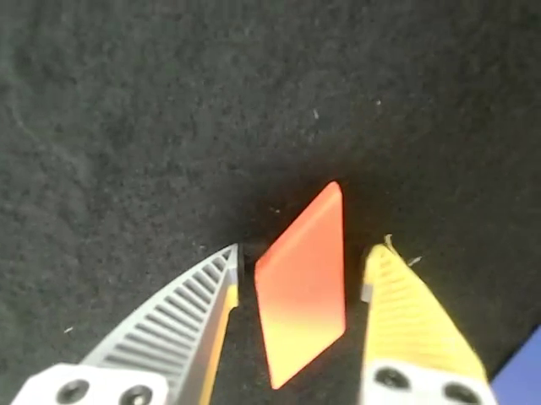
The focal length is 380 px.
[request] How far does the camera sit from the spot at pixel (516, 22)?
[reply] It's 0.090 m away.
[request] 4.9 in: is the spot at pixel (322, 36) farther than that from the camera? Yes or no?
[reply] No.
